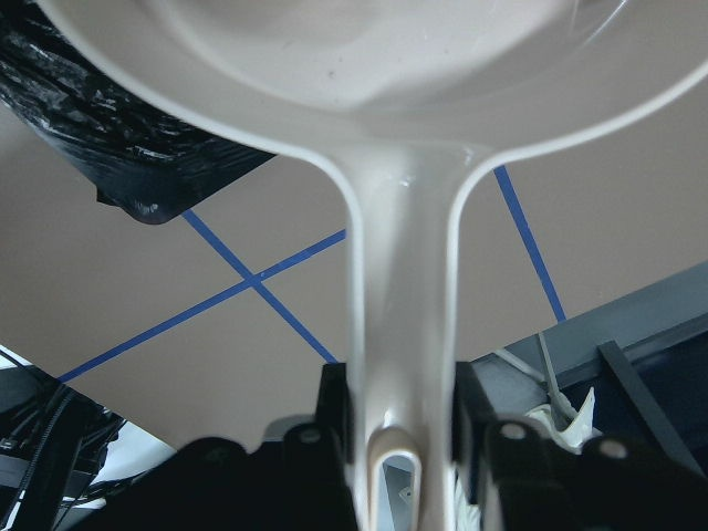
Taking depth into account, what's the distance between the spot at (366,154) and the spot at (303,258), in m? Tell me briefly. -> ~0.308 m
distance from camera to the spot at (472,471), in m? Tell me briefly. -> Somewhere near 0.126 m.
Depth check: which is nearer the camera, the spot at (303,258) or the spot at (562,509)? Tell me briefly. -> The spot at (562,509), it seems.
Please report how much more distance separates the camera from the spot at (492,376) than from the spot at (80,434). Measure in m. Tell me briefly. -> The spot at (492,376) sits 0.755 m further back.
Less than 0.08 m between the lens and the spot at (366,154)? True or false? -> False.
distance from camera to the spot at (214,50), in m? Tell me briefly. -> Roughly 0.180 m from the viewpoint.
